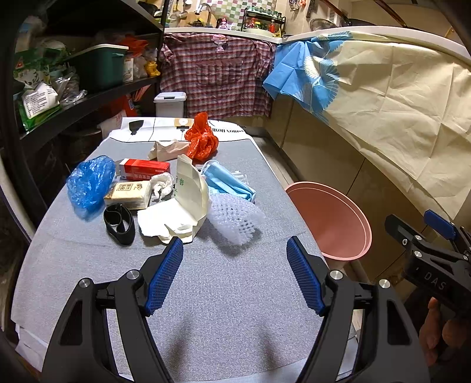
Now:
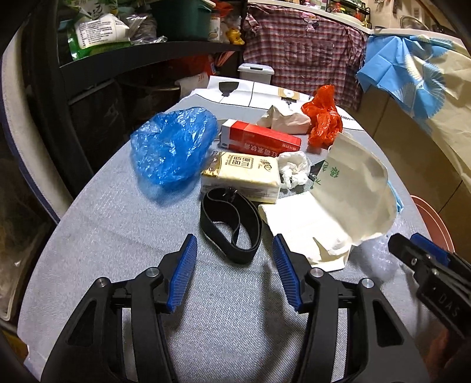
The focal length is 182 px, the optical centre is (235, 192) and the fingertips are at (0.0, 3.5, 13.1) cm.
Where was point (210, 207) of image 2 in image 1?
[108, 216]
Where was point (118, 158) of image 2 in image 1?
[61, 196]
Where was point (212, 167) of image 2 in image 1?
[109, 193]
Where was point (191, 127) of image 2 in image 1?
[97, 170]
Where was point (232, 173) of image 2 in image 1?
[119, 195]
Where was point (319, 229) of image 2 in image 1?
[172, 219]
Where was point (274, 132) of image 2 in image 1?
[151, 162]
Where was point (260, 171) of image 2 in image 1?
[134, 191]
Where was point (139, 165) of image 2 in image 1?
[73, 198]
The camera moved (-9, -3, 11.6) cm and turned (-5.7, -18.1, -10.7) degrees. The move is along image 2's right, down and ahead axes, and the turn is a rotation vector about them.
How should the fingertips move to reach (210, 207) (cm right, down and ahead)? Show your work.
In image 1: (108, 216)
Lens distortion: too large to triangulate
Depth by eye ≈ 15.1 cm
Right of the camera = (x - centre x) × depth / focal length = (210 - 235) × 15.1 / 182 = -2.1 cm
Down from the camera = (y - centre y) × depth / focal length = (207 - 192) × 15.1 / 182 = 1.2 cm
From the fingertips = (right, down, depth) - fingertips = (-2.1, 1.2, 15.1) - (0.0, 3.5, 13.1) = (-2.1, -2.3, 2.0) cm
Between the fingers? no
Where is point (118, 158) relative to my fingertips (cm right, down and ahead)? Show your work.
In image 1: (61, 196)
Lens distortion: too large to triangulate
Depth by eye ≈ 19.2 cm
Right of the camera ≈ -14.9 cm
Down from the camera ≈ -4.3 cm
From the fingertips = (right, down, depth) - fingertips = (-14.9, -4.3, 19.2) - (0.0, 3.5, 13.1) = (-14.9, -7.8, 6.1) cm
Between the fingers? no
